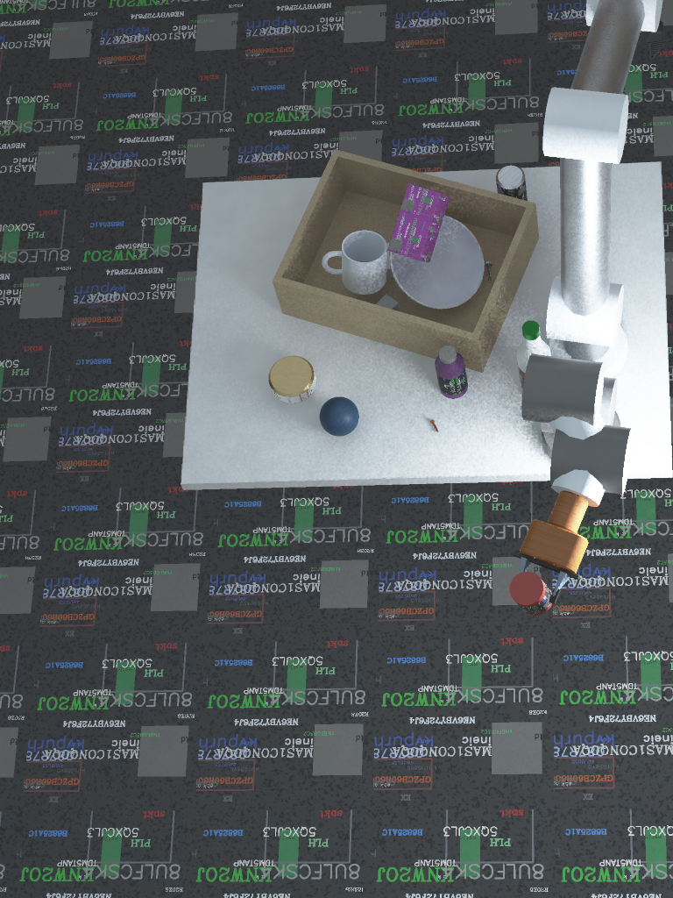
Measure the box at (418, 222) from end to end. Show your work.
True size ~ 12.4 cm
Endpoints: (408, 256), (429, 190)
Apparent size = sqrt((429 - 408)**2 + (256 - 190)**2) = 69 px
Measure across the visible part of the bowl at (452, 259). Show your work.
True size ~ 16.9 cm
Endpoints: (405, 292), (478, 242)
Apparent size = sqrt((478 - 405)**2 + (292 - 242)**2) = 88 px
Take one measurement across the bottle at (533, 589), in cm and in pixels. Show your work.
True size ~ 5.2 cm
Endpoints: (519, 605), (542, 581)
Apparent size = sqrt((542 - 519)**2 + (605 - 581)**2) = 33 px
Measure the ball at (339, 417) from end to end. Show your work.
True size ~ 7.1 cm
Endpoints: (339, 396), (339, 436)
Apparent size = 436 - 396 = 40 px
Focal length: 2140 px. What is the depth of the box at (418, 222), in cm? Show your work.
Depth = focal length * true size / apparent size = 2140 * 12.4 / 69 = 384.6 cm
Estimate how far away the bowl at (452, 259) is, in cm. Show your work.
Depth = focal length * true size / apparent size = 2140 * 16.9 / 88 = 411.0 cm
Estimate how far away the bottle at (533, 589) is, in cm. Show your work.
Depth = focal length * true size / apparent size = 2140 * 5.2 / 33 = 337.2 cm
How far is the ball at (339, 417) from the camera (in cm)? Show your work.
Depth = focal length * true size / apparent size = 2140 * 7.1 / 40 = 379.9 cm
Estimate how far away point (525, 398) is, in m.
3.406
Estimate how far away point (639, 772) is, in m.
4.442
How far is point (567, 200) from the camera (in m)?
3.506
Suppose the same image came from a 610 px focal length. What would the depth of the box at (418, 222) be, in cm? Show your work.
Depth = focal length * true size / apparent size = 610 * 12.4 / 69 = 109.6 cm
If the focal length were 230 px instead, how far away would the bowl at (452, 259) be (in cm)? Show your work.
Depth = focal length * true size / apparent size = 230 * 16.9 / 88 = 44.2 cm
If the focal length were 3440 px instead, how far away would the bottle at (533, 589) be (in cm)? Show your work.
Depth = focal length * true size / apparent size = 3440 * 5.2 / 33 = 542.1 cm
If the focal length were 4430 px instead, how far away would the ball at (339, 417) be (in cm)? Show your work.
Depth = focal length * true size / apparent size = 4430 * 7.1 / 40 = 786.3 cm
